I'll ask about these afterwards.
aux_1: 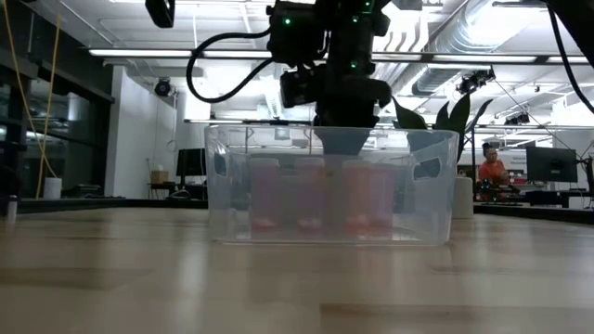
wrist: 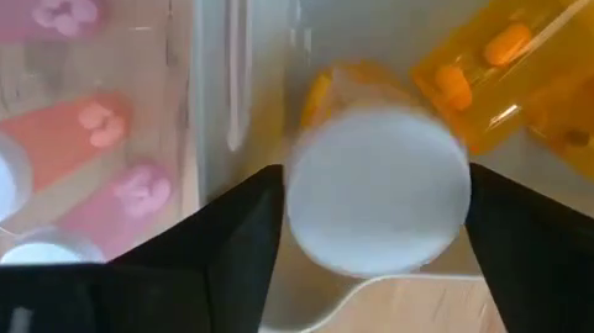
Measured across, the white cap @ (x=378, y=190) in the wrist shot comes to 4.0 cm.
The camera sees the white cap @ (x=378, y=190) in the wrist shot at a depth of 8.8 cm.
